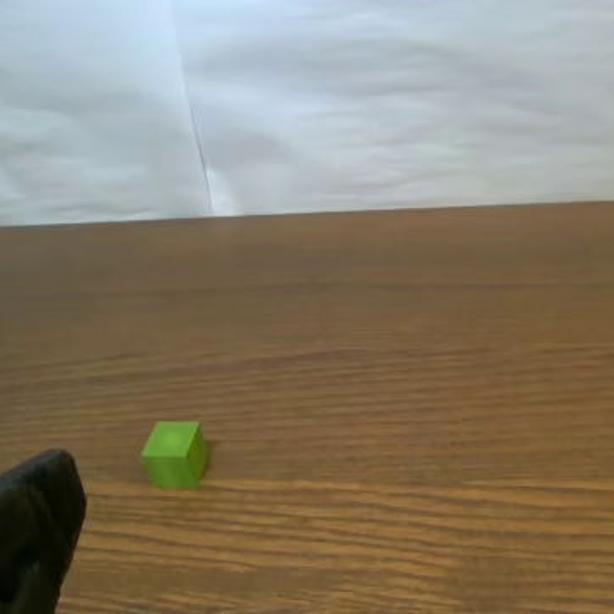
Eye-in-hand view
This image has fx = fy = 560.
Is the gripper currently to the right of the green cube seen at x=176, y=449, so that it must move left? True or false?
True

How far does the arm still need to advance before the fingertips are even with the green cube seen at x=176, y=449? (Unit: centimeters)
14.2 cm

